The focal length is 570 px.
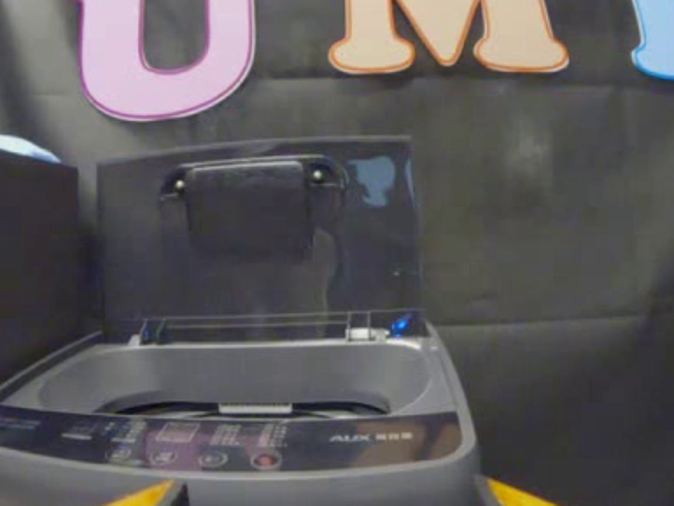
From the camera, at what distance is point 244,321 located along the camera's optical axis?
61.1cm

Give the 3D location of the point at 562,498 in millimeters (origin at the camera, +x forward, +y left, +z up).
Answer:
(764, -350, -432)

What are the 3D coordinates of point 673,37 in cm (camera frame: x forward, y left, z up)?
(72.3, -51.9, 38.9)

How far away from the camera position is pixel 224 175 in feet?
1.929

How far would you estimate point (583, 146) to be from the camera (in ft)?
2.405

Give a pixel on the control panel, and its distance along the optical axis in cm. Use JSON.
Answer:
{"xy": [216, 440], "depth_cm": 30.5}

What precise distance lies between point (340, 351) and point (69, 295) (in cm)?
31.8

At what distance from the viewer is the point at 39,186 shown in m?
0.519

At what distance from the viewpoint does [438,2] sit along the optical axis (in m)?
0.702

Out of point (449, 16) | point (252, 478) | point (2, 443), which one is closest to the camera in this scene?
point (252, 478)

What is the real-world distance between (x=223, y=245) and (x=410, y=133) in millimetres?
300

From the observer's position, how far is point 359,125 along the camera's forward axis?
732 mm

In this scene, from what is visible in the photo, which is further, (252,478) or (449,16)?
(449,16)

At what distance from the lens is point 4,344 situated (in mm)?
429

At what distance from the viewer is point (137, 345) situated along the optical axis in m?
0.521

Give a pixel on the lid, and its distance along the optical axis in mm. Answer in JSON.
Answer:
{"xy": [258, 235], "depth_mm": 609}

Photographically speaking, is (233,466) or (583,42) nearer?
(233,466)

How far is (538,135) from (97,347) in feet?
2.039

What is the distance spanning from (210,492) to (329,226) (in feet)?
1.281
